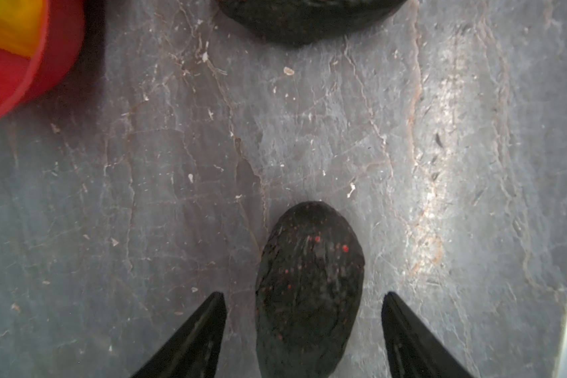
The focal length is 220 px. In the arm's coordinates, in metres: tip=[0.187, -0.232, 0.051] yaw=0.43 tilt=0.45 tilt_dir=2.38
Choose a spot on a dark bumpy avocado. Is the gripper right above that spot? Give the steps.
Dark bumpy avocado: at (312, 263)
Spot straight below the gripper: (299, 308)
Offset right in the image ~ 0.006 m
Offset up in the image ~ 0.021 m
Image right, in the arm's axes = (cos(yaw), sin(yaw)) = (cos(0.43), sin(0.43)) = (0.909, 0.417)
Image up, in the arm's axes = (-sin(yaw), cos(yaw)) = (-0.417, 0.909)
Move = offset right * image right + offset up * image up = 0.006 * (0.909, 0.417) + 0.021 * (-0.417, 0.909) = (-0.003, 0.022) m
New position = tip + move = (0.187, -0.232) + (-0.003, 0.022) = (0.184, -0.210) m
Length of the move = sqrt((-0.003)**2 + 0.022**2) = 0.022 m
Lined up (within 0.02 m)? 0.022 >= 0.02, so no
